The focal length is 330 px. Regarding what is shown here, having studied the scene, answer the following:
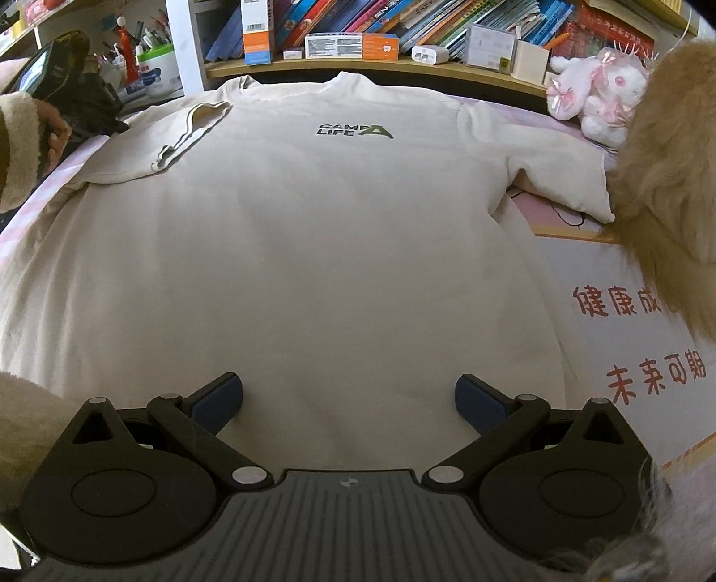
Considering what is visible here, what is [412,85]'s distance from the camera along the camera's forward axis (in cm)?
44.9

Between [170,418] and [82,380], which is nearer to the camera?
[170,418]

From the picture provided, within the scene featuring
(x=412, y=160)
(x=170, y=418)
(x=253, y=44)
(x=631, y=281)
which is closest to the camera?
(x=170, y=418)

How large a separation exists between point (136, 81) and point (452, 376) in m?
0.709

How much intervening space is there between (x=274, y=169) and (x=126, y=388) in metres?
0.206

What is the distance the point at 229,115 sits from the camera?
0.360m

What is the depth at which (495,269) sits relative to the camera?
0.192 metres

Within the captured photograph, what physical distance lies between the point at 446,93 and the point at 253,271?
46.1 cm

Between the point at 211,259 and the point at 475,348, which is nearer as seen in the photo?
the point at 475,348

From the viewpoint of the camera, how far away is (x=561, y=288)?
0.625ft

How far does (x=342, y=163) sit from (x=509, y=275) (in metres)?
0.165

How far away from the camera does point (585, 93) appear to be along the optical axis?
0.339 metres

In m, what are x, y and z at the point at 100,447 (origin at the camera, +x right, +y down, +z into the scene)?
(-0.054, 0.033, 0.052)

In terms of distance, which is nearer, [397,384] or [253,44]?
[397,384]

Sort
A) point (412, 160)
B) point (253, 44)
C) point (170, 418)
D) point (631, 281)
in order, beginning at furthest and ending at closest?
point (253, 44)
point (412, 160)
point (631, 281)
point (170, 418)

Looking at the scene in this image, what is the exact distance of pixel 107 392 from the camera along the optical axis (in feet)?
0.461

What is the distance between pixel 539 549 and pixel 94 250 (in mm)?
302

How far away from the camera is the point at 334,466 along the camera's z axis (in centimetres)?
12.7

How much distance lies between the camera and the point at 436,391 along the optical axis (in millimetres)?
147

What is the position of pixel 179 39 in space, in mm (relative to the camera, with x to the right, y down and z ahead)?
(-263, -401, 349)

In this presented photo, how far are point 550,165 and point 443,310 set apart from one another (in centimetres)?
25.1

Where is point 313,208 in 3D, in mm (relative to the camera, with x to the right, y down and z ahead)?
(-25, -62, 229)

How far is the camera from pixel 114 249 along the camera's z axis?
209 mm
